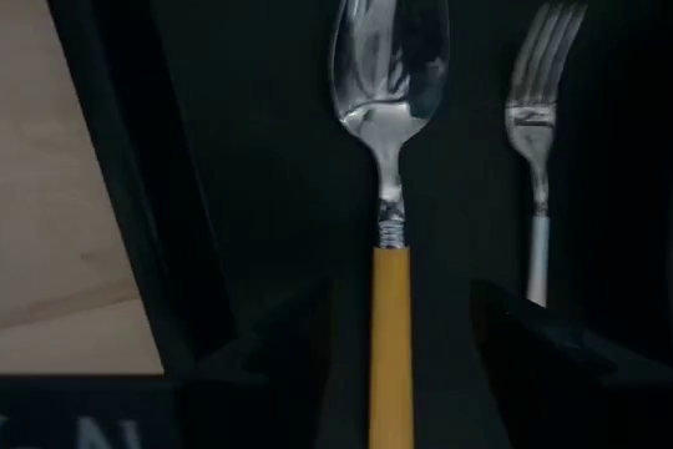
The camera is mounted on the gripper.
### I want to point straight at the spoon seen at <389, 62>. In my camera view, up or down?
up

### In the approach direction, what's the distance between the fingertips and the spoon seen at <389, 62>?
5.3 cm

### Which way is the spoon seen at <389, 62> from the fingertips, left or right, and how far?
left by 0.4 cm

